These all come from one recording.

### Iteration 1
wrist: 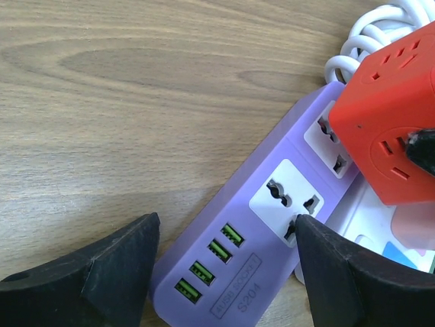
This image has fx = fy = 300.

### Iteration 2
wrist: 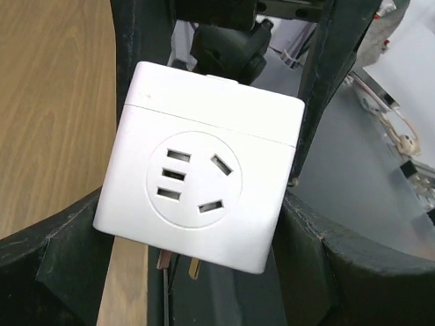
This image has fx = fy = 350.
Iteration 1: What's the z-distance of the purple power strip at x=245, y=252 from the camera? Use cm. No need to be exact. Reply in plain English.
Depth: 14 cm.
